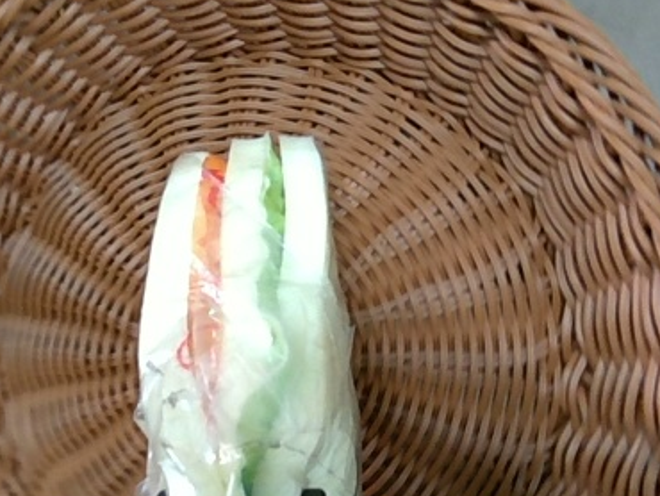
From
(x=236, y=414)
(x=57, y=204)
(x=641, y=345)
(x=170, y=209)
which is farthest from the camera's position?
(x=57, y=204)

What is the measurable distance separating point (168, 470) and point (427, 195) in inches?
5.41

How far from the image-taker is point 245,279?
0.16 meters

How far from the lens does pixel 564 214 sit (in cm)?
22.4

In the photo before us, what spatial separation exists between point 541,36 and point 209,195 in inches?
3.97

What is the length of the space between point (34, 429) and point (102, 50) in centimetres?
14.9

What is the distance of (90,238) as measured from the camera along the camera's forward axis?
0.26 m

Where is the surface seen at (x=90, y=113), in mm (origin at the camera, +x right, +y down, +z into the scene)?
(-94, -53, 266)

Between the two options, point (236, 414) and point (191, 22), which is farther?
point (191, 22)

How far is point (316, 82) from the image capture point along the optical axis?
9.84 inches

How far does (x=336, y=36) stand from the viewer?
0.24 metres

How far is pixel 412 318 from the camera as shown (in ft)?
0.80

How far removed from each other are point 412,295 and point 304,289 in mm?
88

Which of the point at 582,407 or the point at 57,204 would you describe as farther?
the point at 57,204

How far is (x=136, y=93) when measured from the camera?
0.866 feet

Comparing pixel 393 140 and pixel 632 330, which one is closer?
pixel 632 330

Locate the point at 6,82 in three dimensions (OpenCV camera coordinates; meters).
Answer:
(-0.117, -0.059, 0.243)

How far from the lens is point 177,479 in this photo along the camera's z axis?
0.14 meters

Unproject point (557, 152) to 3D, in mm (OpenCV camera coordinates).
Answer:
(68, -29, 215)

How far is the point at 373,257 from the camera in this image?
248 mm

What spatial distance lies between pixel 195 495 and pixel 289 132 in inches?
5.74

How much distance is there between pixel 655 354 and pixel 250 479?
0.404ft

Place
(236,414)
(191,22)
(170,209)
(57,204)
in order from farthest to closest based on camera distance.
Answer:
(57,204)
(191,22)
(170,209)
(236,414)
